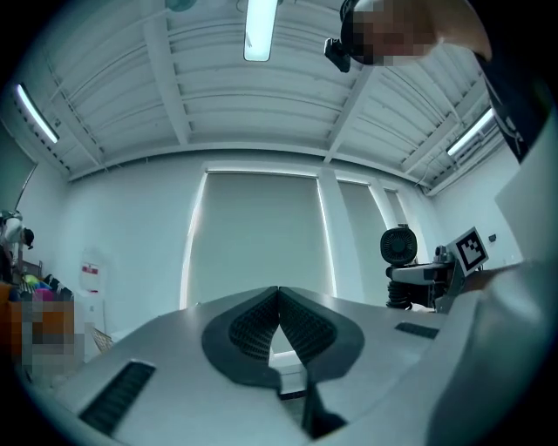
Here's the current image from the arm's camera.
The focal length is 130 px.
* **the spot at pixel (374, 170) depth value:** 2.16 m.
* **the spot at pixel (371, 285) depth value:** 1.49 m.
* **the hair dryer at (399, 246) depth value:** 0.19 m.
